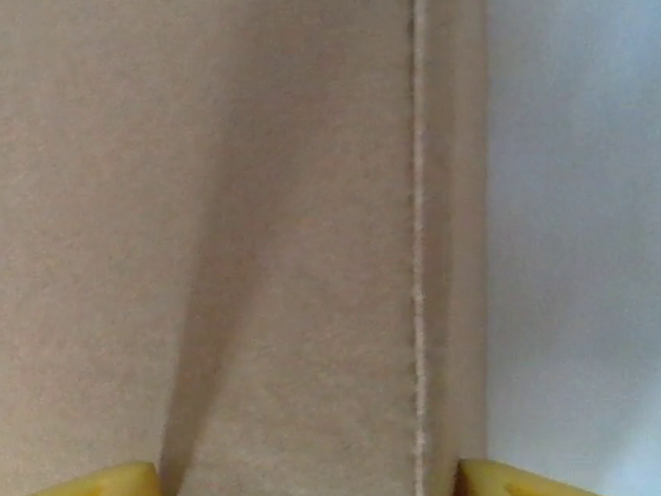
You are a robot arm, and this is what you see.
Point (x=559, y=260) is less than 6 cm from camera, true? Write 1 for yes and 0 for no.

0

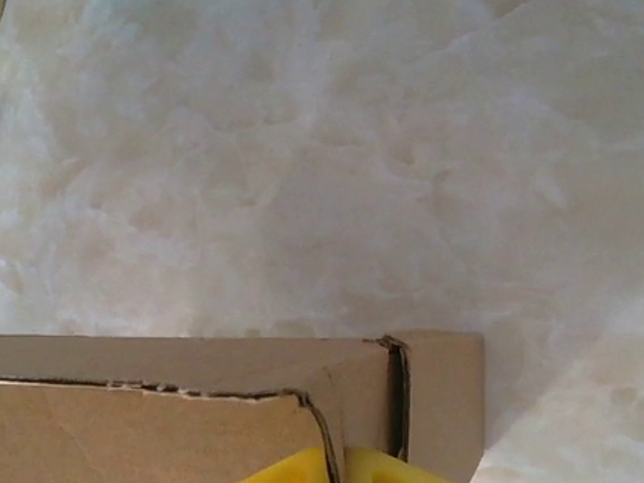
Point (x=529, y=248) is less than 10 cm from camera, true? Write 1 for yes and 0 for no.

0

